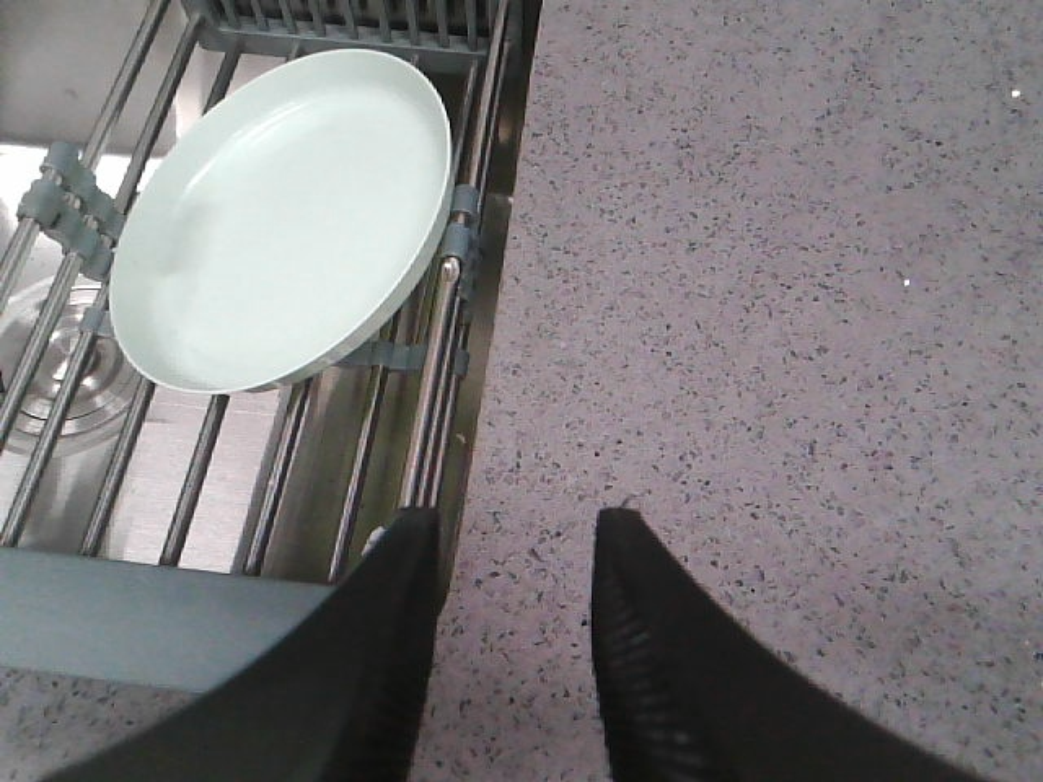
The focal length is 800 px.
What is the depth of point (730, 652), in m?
0.080
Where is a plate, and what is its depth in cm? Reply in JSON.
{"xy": [287, 224], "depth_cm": 39.1}
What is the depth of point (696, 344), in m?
0.313
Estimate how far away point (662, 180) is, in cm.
34.6
